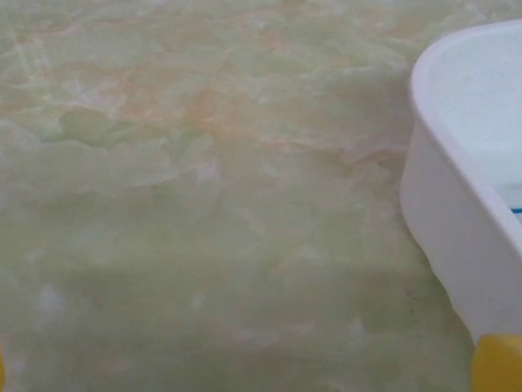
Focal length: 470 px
planar fingertip move to the white tub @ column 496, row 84 - right 10.8cm, then up 1.1cm
the white tub forward distance from tips along the gripper's axis - 12.4cm
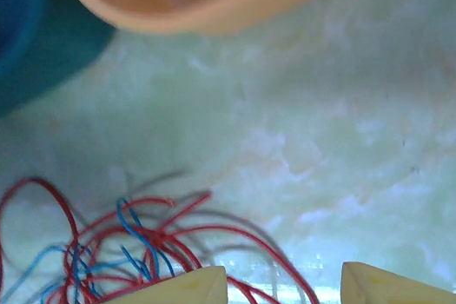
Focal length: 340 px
planar fingertip move to the teal bin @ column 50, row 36 - left 10.4cm, then up 5.4cm
the teal bin forward distance from tips along the gripper's axis - 8.9cm
